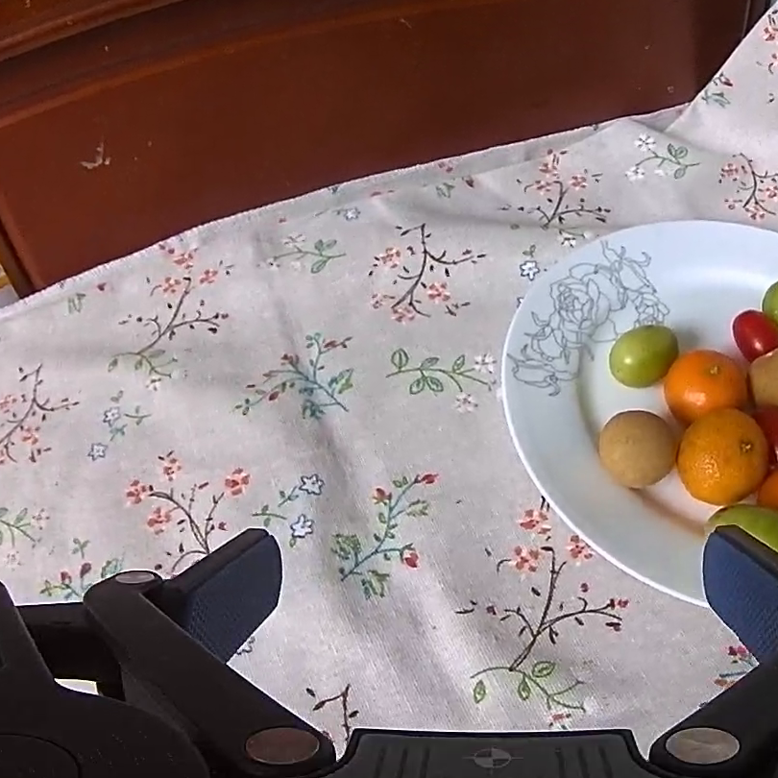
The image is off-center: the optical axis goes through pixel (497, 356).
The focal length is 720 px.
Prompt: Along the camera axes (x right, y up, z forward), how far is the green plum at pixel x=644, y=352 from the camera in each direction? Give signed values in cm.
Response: (5.9, 0.5, 28.1)

